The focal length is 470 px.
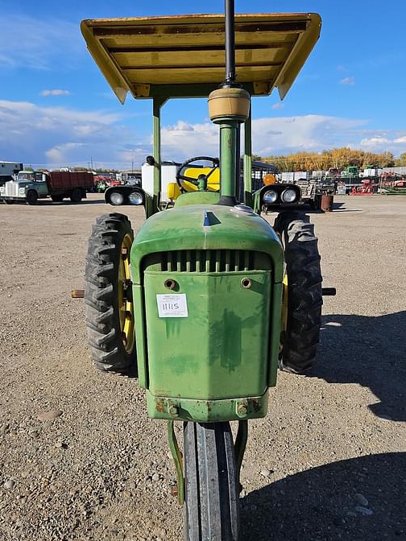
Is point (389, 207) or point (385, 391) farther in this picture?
point (389, 207)

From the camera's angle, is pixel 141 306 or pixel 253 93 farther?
pixel 253 93

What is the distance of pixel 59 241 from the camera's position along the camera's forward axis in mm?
12195

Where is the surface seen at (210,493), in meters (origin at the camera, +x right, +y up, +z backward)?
(0.03, -0.95, -1.97)

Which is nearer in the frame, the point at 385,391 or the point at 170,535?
the point at 170,535

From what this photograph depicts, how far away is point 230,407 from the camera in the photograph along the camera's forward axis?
78.5 inches

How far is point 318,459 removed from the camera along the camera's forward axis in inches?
117

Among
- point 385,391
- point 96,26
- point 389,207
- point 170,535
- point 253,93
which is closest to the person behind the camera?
point 170,535

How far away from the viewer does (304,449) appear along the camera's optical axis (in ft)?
10.0

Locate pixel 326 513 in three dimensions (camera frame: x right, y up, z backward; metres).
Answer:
(0.66, -1.31, -2.49)

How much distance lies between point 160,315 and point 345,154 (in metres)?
78.9

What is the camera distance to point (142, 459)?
9.53ft

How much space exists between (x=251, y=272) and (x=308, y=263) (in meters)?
1.50

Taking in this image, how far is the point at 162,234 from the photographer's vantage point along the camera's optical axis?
1919mm

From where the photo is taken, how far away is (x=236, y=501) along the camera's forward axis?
6.58 ft

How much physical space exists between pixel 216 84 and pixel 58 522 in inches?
149

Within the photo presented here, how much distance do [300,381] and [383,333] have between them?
1617 mm

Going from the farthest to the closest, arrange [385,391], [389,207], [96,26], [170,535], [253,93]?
1. [389,207]
2. [253,93]
3. [385,391]
4. [96,26]
5. [170,535]

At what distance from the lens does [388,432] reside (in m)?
3.27

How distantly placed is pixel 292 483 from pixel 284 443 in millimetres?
419

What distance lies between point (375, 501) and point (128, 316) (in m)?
2.26

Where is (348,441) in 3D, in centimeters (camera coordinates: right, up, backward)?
(98, -116, -316)

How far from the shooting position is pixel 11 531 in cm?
230
